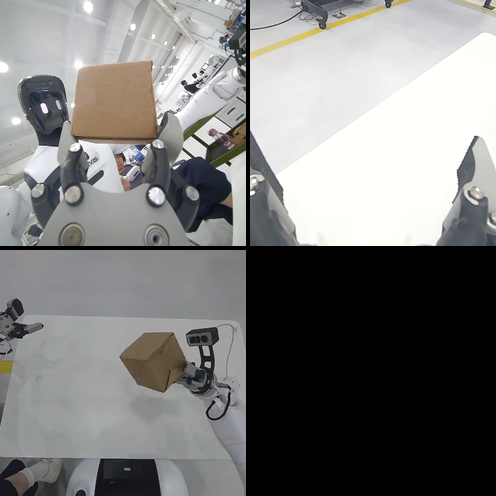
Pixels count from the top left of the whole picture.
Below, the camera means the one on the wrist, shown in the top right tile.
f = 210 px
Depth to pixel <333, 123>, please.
1.21 meters

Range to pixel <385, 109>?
0.45 meters

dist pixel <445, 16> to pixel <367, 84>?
1.70 meters

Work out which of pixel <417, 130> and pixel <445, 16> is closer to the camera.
Pixel <417, 130>

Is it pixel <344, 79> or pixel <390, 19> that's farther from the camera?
Pixel <390, 19>

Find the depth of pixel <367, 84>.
1.47 meters

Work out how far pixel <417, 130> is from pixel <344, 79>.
1.16 meters

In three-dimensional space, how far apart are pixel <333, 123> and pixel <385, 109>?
0.80 meters

